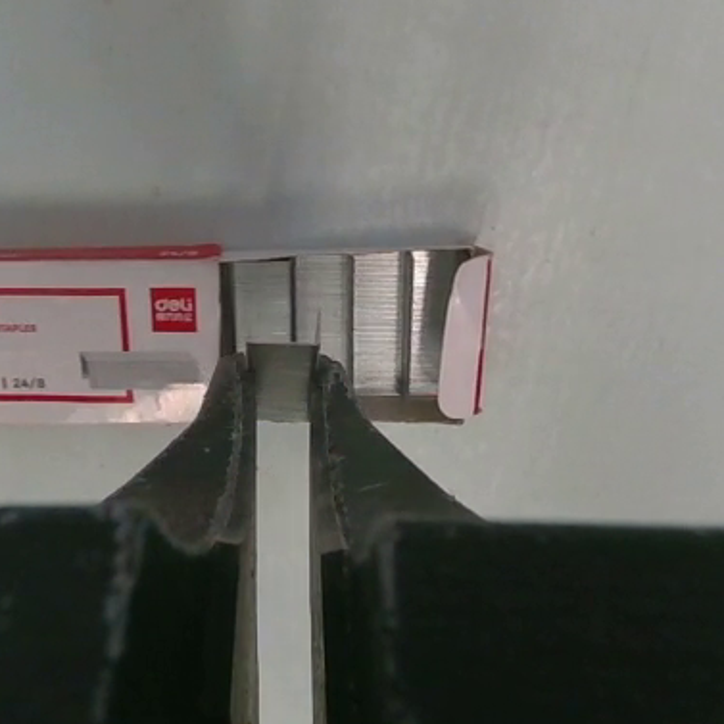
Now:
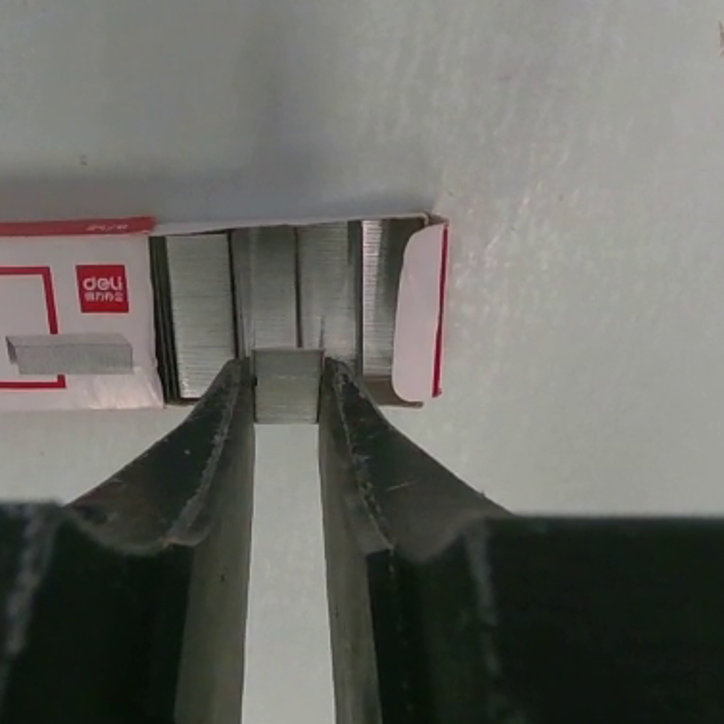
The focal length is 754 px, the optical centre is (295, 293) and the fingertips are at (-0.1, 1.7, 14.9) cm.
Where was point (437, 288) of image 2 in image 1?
[481, 314]
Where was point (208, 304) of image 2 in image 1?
[270, 325]
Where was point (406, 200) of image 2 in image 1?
[452, 233]
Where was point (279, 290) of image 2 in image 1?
[334, 314]
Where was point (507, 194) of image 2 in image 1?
[543, 229]
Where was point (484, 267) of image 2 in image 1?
[521, 296]
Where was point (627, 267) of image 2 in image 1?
[651, 297]
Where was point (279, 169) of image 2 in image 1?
[337, 202]
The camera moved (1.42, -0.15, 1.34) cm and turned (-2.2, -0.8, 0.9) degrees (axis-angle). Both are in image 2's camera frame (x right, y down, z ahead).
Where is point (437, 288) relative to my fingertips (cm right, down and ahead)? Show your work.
In image 1: (481, 314)
Lens distortion: small
Corrected for the turn = (481, 314) rotated by (2.2, 0.8, -0.9) degrees = (492, 282)
Shift in x = 492 − 437 = 55 px
Pixels from centre = 492 − 295 = 197 px
Depth = (focal length × move right − pixels from centre × move ahead) / shift = (754 × 1.42 − 197 × 1.34) / 55 = (1070.68 − 263.98) / 55 = 806.7 / 55 = 14.7 cm
Right of the camera = (x − centre x) × depth / focal length = (437 − 295) × 14.7 / 754 = 2.8 cm
Down from the camera = (y − centre y) × depth / focal length = (288 − 293) × 14.7 / 754 = -0.1 cm
From the fingertips = (right, down, depth) − fingertips = (2.8, -0.1, 14.7) − (-0.1, 1.7, 14.9) = (2.9, -1.8, -0.2) cm
If I closed now, would that point be between the fingertips? maybe
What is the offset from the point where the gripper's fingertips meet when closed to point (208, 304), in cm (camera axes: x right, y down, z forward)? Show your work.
In image 1: (270, 325)
Lens distortion: small
Corrected for the turn = (270, 325) rotated by (2.2, 0.8, -0.9) degrees = (281, 296)
Shift in x = 281 − 208 = 73 px
Pixels from centre = 281 − 295 = -14 px
Depth = (focal length × move right − pixels from centre × move ahead) / shift = (754 × 1.42 − (-14) × 1.34) / 73 = (1070.68 − (-18.76)) / 73 = 1089.44 / 73 = 14.9 cm
Right of the camera = (x − centre x) × depth / focal length = (208 − 295) × 14.9 / 754 = -1.7 cm
Down from the camera = (y − centre y) × depth / focal length = (304 − 293) × 14.9 / 754 = 0.2 cm
From the fingertips = (right, down, depth) − fingertips = (-1.7, 0.2, 14.9) − (-0.1, 1.7, 14.9) = (-1.6, -1.5, 0.0) cm
If I closed now, would that point be between the fingertips? maybe
